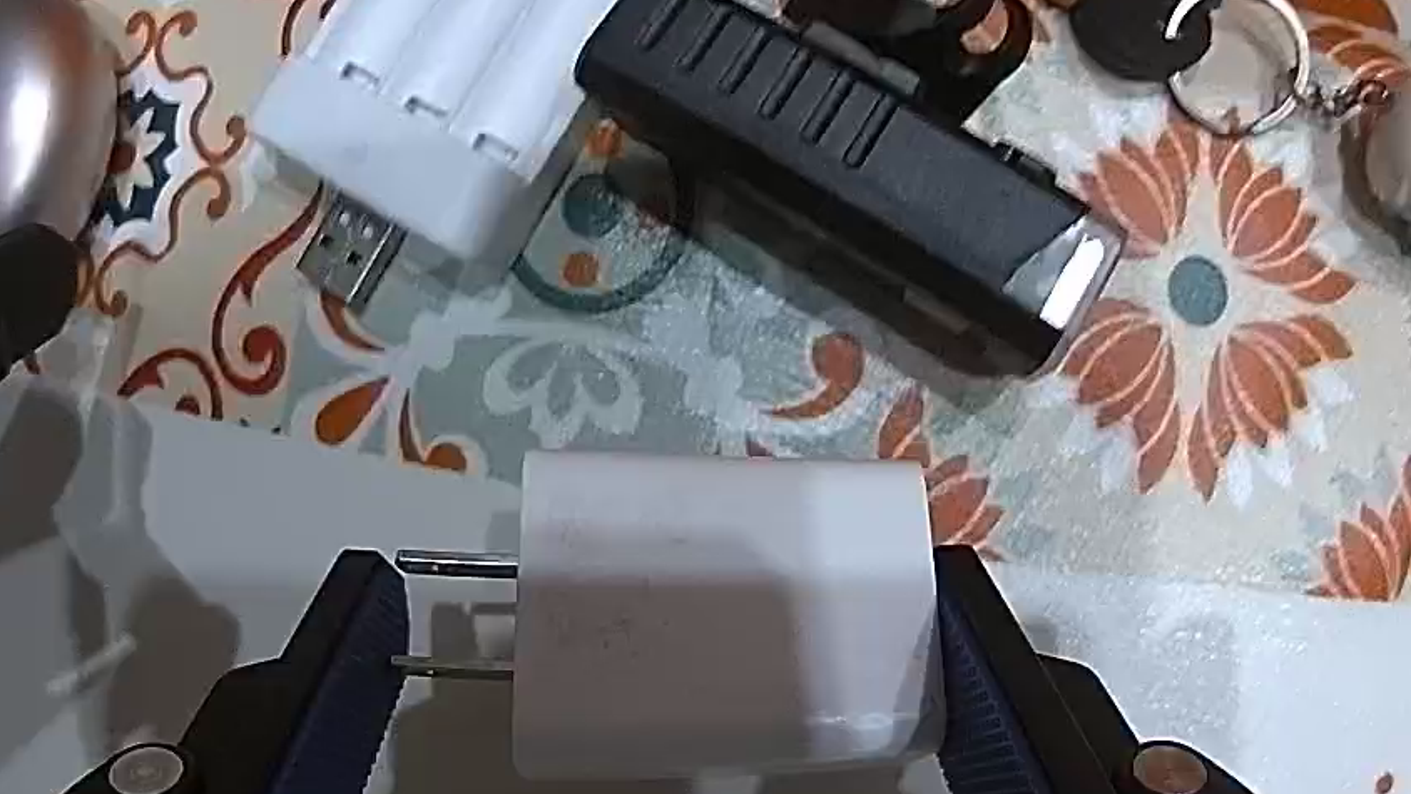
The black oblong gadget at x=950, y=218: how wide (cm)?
Roughly 2.1 cm
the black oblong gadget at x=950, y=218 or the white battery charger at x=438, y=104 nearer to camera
The black oblong gadget
